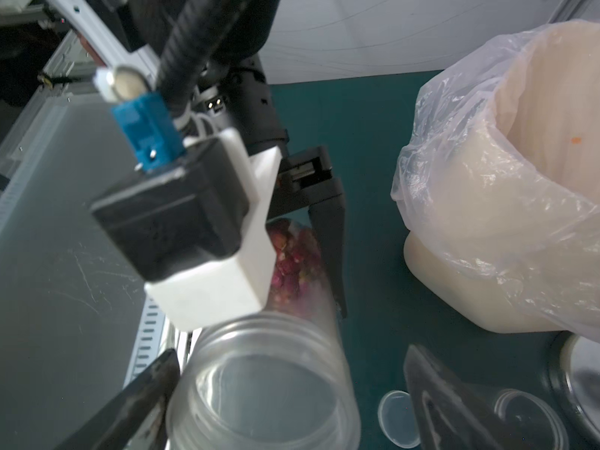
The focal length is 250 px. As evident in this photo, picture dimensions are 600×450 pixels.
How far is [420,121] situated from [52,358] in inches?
23.12

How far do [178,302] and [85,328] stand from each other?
466 millimetres

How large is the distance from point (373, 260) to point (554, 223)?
0.891 ft

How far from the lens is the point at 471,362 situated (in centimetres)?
36.4

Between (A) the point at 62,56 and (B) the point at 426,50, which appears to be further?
(A) the point at 62,56

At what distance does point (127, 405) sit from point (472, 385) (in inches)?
16.77

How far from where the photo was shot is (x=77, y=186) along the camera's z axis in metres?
0.52

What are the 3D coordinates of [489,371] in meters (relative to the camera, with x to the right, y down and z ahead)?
(0.257, 0.187, 0.358)

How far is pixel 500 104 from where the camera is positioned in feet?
0.72

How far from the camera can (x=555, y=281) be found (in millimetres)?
184

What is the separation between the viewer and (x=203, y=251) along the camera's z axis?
0.207ft

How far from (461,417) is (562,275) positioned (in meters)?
0.17

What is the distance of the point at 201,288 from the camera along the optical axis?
6.8 cm

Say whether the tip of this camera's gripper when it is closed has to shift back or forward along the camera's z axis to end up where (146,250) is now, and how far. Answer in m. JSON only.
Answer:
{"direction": "back", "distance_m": 0.034}

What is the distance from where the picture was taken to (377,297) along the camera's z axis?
40.6cm

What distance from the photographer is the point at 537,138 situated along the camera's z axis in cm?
31.1

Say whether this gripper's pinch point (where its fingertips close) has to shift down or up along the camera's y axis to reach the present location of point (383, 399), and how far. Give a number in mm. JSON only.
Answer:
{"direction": "down", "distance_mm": 169}

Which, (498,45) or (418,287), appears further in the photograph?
(418,287)

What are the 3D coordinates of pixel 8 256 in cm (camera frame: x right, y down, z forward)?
(-54.7, 5.5, 45.4)

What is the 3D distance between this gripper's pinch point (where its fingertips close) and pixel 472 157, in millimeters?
189

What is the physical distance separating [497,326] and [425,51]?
58.0 centimetres

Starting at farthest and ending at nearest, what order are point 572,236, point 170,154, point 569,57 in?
point 569,57
point 572,236
point 170,154

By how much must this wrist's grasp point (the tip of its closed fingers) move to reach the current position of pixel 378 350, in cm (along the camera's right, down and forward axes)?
(11.6, 12.0, 27.8)

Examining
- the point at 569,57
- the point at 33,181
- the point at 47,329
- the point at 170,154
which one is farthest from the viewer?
the point at 33,181

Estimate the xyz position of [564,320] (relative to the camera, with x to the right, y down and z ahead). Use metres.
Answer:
(0.189, 0.064, 0.189)

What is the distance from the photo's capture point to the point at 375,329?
386 mm
